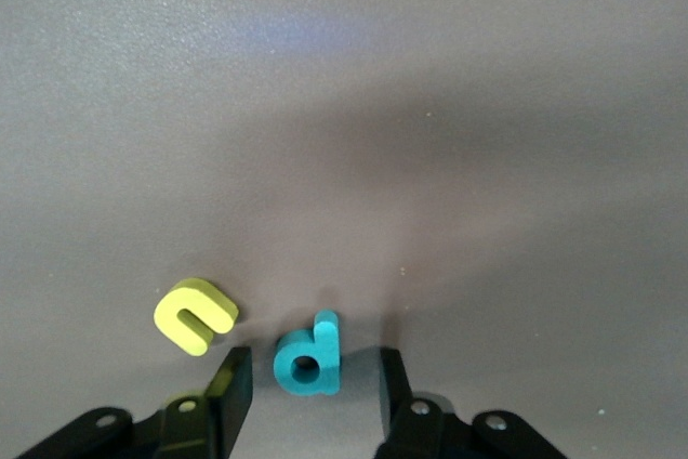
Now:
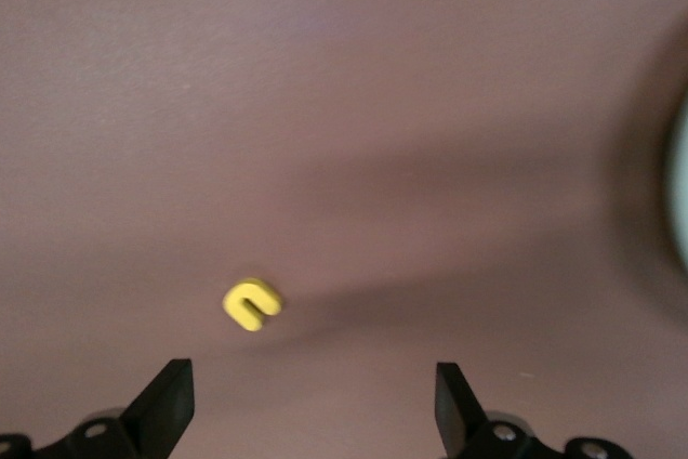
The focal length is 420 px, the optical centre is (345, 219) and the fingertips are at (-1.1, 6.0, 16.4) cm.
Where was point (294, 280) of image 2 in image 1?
[254, 281]
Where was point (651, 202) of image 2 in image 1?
out of view
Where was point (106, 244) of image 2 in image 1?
out of view
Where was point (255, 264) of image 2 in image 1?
[197, 258]
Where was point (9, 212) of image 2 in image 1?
out of view
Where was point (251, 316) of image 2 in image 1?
[194, 335]
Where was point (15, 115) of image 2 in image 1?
out of view
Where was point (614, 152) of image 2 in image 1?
out of view
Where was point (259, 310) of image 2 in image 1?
[205, 325]
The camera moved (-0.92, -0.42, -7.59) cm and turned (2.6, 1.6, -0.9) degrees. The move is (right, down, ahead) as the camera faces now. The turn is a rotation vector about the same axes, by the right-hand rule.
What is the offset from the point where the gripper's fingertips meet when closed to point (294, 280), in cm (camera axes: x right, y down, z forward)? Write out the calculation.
In image 1: (254, 281)
Lens distortion: small
Corrected for the turn = (254, 281) rotated by (-2.6, -1.6, 0.9) degrees = (240, 300)
Shift in x = 240 - 294 = -54 px
Pixels from centre = 240 - 345 = -105 px
Depth = (focal length × move right - pixels from centre × move ahead) / shift = (420 × (-0.92) - (-105) × (-7.59)) / (-54) = (-386.4 - 796.95) / (-54) = -1183.35 / (-54) = 21.9 cm
Right of the camera = (x - centre x) × depth / focal length = (294 - 345) × 21.9 / 420 = -2.7 cm
Down from the camera = (y - centre y) × depth / focal length = (280 - 219) × 21.9 / 420 = 3.2 cm
Offset = (right, down, depth) - fingertips = (-2.7, 3.2, 21.9) - (-1.1, 6.0, 16.4) = (-1.6, -2.8, 5.5) cm
Between the fingers? no
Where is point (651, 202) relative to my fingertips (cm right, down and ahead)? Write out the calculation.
In image 1: out of view, so can't triangulate
Depth by eye ≈ 21.1 cm
Right of the camera ≈ 15.6 cm
Down from the camera ≈ -0.8 cm
Offset = (right, down, depth) - fingertips = (15.6, -0.8, 21.1) - (-1.1, 6.0, 16.4) = (16.7, -6.8, 4.7) cm
Between the fingers? no
